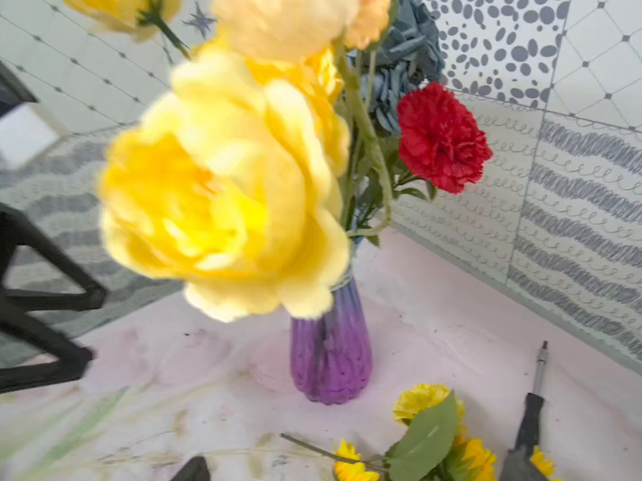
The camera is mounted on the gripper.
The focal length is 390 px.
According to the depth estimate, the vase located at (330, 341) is 42.5cm from the camera.
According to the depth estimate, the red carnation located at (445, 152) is 25.2cm from the camera.
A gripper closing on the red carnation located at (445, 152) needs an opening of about 7.1cm.
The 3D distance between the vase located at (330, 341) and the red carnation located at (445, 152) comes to 24.5cm.
